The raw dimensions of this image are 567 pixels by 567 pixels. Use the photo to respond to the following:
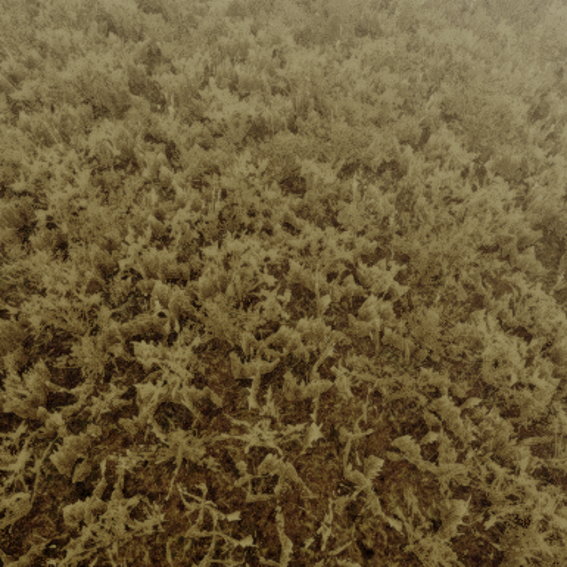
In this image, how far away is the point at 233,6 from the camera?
630cm

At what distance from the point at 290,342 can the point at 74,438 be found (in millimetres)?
1617

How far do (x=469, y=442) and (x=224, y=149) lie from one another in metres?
3.69

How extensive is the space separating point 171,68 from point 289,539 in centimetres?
531

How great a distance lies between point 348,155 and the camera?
4.88 m

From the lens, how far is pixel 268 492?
3.61 meters

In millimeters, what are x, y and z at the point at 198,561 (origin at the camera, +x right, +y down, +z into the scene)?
(-526, 1765, 3424)

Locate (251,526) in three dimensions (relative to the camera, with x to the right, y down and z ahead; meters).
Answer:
(-0.19, 1.61, 3.52)

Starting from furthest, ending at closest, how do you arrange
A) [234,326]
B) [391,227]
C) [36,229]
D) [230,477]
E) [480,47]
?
[480,47] → [391,227] → [36,229] → [234,326] → [230,477]

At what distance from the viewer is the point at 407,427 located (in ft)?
12.6

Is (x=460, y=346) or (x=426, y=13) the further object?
(x=426, y=13)

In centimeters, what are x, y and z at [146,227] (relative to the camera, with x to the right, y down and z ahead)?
(-115, -50, 413)

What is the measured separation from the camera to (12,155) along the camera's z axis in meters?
4.19

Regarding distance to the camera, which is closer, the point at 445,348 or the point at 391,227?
the point at 445,348

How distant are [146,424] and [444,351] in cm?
247

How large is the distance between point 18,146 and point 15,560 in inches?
126

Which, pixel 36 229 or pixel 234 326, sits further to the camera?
pixel 36 229

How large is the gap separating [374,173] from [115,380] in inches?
129

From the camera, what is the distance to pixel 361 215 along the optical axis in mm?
4830

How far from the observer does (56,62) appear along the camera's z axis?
217 inches

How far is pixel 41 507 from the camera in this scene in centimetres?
357

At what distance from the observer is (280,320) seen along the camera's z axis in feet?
13.9

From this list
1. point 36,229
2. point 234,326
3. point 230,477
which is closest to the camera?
point 230,477
